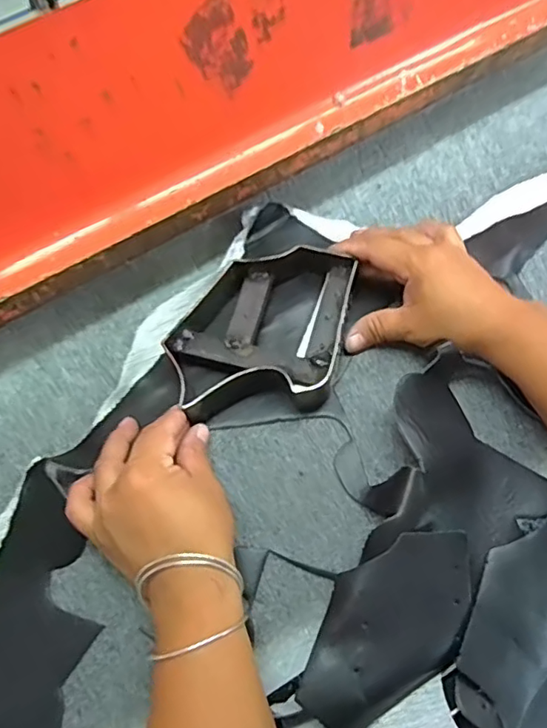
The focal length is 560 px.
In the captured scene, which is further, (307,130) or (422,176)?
(422,176)

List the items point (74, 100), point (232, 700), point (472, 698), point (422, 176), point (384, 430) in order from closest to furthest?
point (232, 700) → point (472, 698) → point (74, 100) → point (384, 430) → point (422, 176)

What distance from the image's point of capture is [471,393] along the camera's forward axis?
1.363 feet

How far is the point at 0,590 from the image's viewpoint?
385 mm

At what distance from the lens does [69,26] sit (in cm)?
33.3

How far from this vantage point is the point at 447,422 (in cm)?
39.9

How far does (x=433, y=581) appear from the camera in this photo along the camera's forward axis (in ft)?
1.111

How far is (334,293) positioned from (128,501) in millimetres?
217

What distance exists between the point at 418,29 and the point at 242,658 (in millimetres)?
457

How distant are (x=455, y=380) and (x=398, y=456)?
7.6cm

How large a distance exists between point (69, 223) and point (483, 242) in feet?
1.027

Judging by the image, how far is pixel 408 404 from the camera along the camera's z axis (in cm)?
39.3

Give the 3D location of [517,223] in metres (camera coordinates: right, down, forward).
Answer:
(0.207, -0.117, 0.476)

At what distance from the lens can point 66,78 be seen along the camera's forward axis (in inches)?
13.84

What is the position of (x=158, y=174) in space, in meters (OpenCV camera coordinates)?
(-0.075, -0.126, 0.429)

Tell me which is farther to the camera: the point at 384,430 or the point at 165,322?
the point at 165,322

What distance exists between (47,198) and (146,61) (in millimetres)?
102

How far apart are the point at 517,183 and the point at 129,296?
1.129ft

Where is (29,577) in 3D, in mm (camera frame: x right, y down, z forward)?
(-163, 146, 384)

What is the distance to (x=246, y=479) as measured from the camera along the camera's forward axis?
40.4cm

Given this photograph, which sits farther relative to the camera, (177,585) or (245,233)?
(245,233)

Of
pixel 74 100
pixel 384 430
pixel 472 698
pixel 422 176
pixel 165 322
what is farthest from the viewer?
pixel 422 176

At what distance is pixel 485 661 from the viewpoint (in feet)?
1.049
